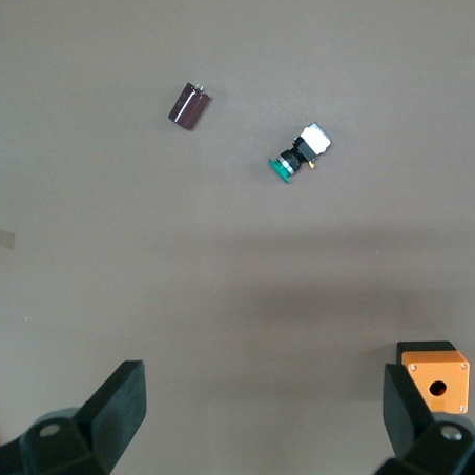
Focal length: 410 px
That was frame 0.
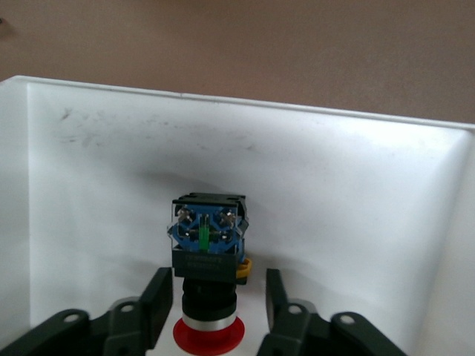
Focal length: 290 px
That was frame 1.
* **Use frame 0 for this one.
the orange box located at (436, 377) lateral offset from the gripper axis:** 0.19 m right
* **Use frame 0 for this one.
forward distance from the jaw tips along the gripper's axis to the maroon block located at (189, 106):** 0.36 m
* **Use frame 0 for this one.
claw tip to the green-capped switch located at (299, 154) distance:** 0.38 m
